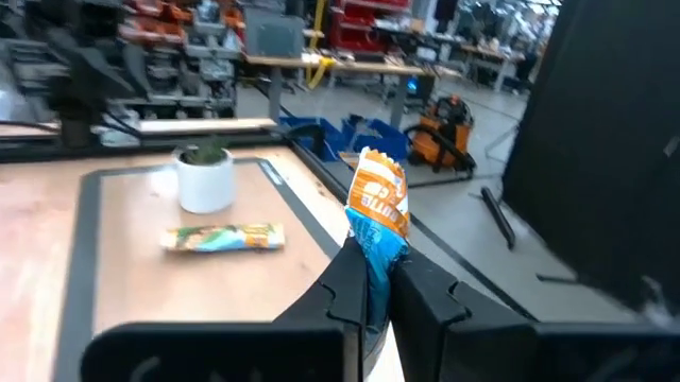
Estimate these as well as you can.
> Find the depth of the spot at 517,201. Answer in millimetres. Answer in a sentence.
The estimated depth of the spot at 517,201 from the camera is 2437 millimetres.
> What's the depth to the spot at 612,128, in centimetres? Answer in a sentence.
The camera is separated from the spot at 612,128 by 172.7 centimetres.
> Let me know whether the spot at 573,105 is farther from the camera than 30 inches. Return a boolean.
true
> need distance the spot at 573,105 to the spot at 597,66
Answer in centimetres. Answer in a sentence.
The distance of the spot at 573,105 from the spot at 597,66 is about 23.3 centimetres.
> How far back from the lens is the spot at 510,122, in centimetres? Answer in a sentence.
The camera sees the spot at 510,122 at a depth of 456.5 centimetres.
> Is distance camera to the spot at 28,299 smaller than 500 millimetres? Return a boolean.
true
